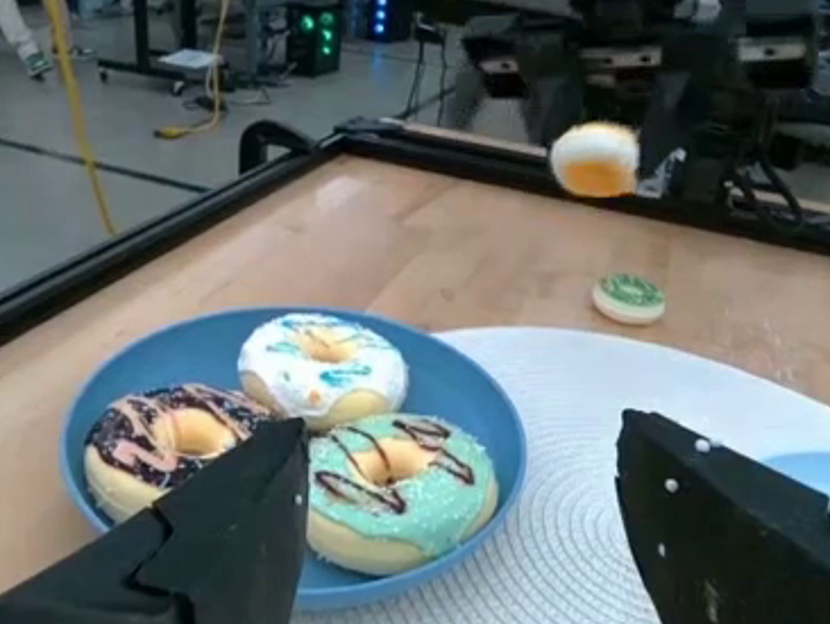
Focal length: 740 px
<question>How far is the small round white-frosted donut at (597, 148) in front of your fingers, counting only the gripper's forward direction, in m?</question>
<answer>0.268 m</answer>
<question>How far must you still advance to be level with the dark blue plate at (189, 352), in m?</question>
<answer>0.259 m</answer>
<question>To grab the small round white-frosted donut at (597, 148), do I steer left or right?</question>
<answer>right</answer>
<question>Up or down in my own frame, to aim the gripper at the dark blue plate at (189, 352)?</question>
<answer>down</answer>
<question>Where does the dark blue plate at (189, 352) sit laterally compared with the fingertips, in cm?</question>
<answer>left 11.7 cm</answer>
